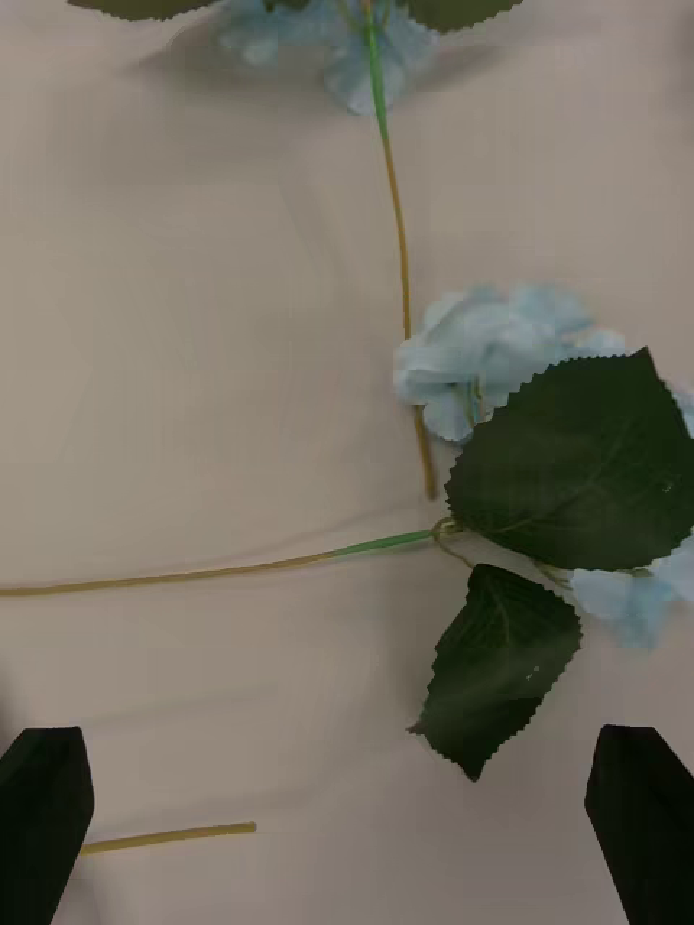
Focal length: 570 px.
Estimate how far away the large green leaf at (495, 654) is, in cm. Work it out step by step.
Physical size ≈ 8.2 cm
Edges: (434, 746), (540, 587)
Size in the image = √((540 - 434)² + (746 - 587)²) = 191 px
Depth = focal length × physical size / size in the image = 570 × 8.2 / 191 = 24.5 cm
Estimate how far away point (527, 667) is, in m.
0.225
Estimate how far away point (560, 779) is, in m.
0.272
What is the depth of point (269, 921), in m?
0.248
